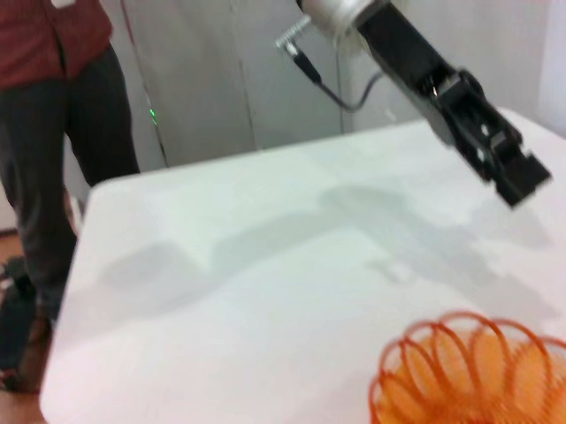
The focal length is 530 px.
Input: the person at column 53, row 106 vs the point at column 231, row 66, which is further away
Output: The point at column 231, row 66.
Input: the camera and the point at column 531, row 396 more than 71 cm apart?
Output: No.
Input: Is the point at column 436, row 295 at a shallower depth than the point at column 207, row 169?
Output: Yes.
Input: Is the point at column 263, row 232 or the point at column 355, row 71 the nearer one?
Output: The point at column 263, row 232.
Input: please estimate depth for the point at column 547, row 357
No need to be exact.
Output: 33 cm.
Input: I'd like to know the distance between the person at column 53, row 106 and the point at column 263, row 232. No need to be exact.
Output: 76 cm.
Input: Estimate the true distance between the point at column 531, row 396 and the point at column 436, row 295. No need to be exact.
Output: 15 cm.
